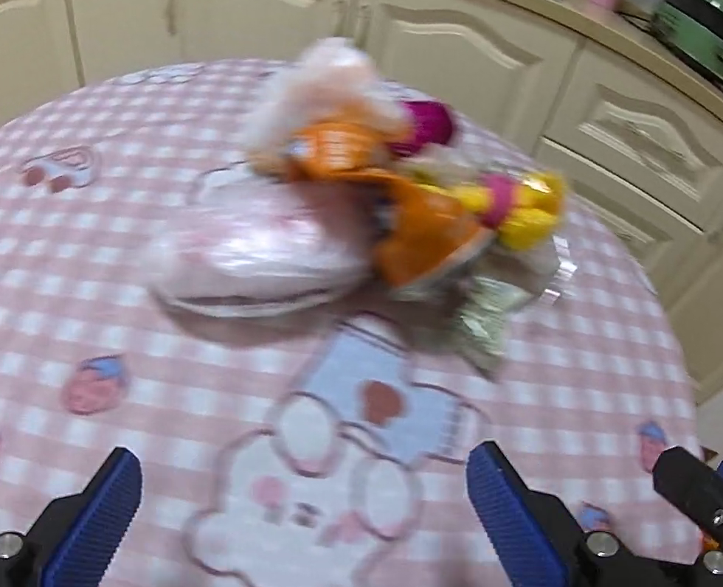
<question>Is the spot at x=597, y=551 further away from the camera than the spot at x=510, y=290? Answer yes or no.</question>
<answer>no</answer>
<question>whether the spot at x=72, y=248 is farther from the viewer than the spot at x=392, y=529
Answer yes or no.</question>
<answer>yes</answer>
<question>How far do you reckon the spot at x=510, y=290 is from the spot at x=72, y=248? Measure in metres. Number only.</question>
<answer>0.235</answer>
